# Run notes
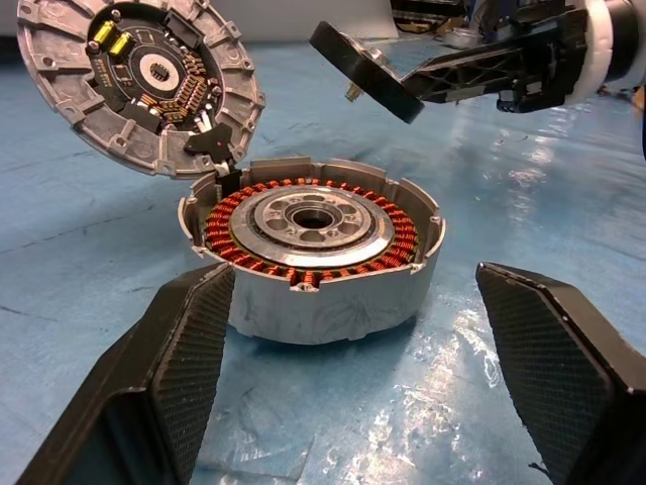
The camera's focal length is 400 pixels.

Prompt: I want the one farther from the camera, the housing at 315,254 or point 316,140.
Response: point 316,140

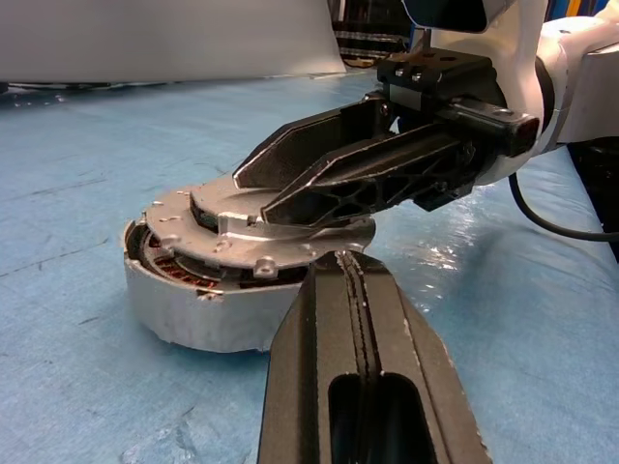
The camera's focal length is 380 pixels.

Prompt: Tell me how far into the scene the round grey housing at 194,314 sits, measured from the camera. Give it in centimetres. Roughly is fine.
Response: 12

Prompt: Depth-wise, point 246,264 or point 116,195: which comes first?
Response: point 246,264

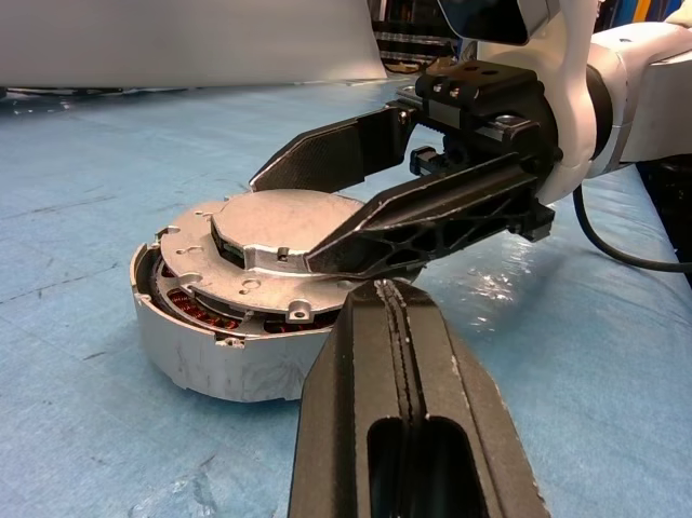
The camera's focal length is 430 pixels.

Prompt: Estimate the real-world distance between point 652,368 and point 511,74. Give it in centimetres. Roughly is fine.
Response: 13

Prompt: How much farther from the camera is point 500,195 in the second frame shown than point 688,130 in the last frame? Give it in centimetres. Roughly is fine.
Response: 13

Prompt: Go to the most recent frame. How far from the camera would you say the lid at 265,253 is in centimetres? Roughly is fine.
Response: 13

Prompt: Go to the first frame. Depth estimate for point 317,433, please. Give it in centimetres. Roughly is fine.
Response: 11

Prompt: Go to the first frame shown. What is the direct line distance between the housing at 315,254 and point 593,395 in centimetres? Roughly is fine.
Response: 9

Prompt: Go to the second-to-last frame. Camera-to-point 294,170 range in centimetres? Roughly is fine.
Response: 16

